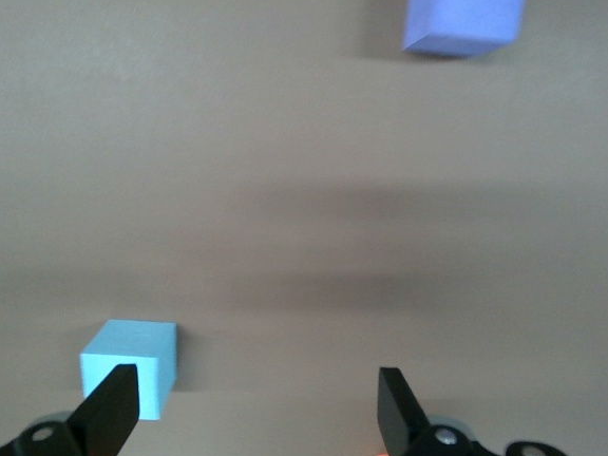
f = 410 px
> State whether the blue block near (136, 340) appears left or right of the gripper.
left
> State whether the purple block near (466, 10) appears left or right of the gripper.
right
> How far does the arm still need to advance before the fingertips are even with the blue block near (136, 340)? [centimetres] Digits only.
18
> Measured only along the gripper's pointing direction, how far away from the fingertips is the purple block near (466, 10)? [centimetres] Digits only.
13
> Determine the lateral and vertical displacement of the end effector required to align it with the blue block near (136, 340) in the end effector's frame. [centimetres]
12 to the left / 6 down
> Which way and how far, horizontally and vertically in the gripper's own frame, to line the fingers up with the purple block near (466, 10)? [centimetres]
13 to the right / 19 up
